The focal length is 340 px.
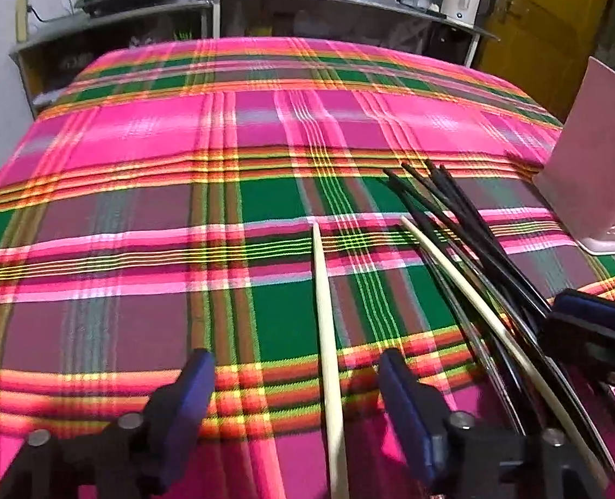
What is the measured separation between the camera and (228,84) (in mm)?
291

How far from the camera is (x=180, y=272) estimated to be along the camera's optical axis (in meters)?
0.15

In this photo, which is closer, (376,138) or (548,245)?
(548,245)

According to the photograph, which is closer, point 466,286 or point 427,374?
point 427,374

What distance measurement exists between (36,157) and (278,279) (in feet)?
0.75

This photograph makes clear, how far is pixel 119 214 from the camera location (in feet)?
0.55

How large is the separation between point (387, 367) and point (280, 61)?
14.61 inches

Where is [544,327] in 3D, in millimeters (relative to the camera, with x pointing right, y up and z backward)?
(94, -29, -105)

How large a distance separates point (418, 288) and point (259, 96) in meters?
0.22

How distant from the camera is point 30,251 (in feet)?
0.47

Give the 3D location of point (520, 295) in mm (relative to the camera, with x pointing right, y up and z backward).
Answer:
(123, -25, -163)

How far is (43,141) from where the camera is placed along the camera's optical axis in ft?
0.69

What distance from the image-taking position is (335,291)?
6.12 inches

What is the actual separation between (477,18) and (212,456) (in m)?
1.57

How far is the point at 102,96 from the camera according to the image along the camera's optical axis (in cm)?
26.7

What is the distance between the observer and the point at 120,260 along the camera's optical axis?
148mm

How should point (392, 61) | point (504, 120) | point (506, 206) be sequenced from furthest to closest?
point (392, 61)
point (504, 120)
point (506, 206)

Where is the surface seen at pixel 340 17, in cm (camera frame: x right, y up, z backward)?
(15.3, 103.7, -121.8)

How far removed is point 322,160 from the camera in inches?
8.76

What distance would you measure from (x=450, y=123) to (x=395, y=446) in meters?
0.29

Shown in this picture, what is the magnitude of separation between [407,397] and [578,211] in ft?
0.82

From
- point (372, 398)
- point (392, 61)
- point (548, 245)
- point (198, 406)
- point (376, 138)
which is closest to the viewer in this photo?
point (198, 406)
